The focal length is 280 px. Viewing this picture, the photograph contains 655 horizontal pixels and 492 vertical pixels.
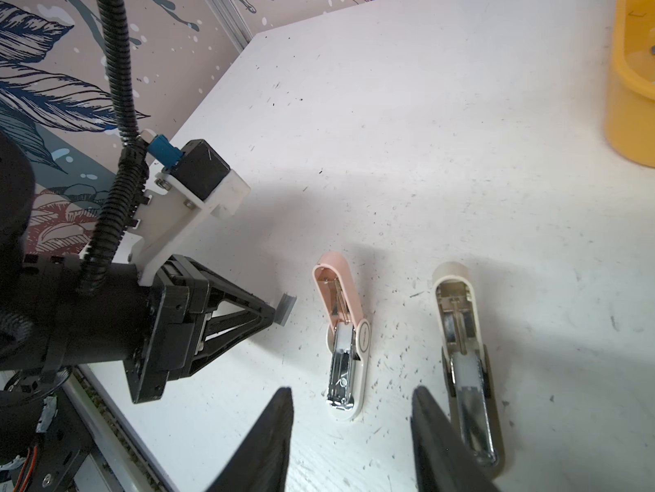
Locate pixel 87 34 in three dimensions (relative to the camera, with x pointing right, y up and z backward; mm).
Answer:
(-444, 370, -551)

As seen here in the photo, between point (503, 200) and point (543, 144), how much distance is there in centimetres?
6.4

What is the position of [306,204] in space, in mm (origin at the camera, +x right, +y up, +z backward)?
(-23, 46, -329)

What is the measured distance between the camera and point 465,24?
1.159ft

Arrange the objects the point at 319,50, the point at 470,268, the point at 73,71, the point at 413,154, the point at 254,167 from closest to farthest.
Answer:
1. the point at 470,268
2. the point at 413,154
3. the point at 254,167
4. the point at 319,50
5. the point at 73,71

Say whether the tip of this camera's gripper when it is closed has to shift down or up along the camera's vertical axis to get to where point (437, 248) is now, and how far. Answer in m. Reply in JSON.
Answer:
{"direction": "up", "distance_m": 0.047}

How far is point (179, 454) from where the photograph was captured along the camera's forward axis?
0.254 metres

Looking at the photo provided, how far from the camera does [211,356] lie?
0.218m

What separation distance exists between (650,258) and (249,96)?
1.960 feet

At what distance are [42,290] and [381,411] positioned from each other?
206 mm

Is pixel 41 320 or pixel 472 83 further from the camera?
pixel 472 83

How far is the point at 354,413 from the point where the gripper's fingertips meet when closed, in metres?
0.119

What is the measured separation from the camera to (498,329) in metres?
0.180

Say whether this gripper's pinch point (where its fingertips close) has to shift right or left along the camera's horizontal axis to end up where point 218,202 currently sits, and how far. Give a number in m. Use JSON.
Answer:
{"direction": "left", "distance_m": 0.079}

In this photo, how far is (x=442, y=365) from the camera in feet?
0.612

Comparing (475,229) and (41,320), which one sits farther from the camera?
(475,229)

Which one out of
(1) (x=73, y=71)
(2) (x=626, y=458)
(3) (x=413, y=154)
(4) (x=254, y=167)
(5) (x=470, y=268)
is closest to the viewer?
(2) (x=626, y=458)

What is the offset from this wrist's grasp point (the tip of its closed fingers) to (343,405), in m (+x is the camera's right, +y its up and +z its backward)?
(0.004, -0.055, -0.099)

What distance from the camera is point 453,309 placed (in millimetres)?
150

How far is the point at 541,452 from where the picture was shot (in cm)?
14.5

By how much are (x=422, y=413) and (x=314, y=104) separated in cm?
43.2

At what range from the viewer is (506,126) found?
251 millimetres

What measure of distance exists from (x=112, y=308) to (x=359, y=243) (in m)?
0.186

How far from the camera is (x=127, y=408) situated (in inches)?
12.14

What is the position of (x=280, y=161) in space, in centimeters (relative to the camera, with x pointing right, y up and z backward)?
(-6.4, 11.2, -39.5)

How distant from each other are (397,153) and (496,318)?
188mm

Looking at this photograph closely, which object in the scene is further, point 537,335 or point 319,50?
point 319,50
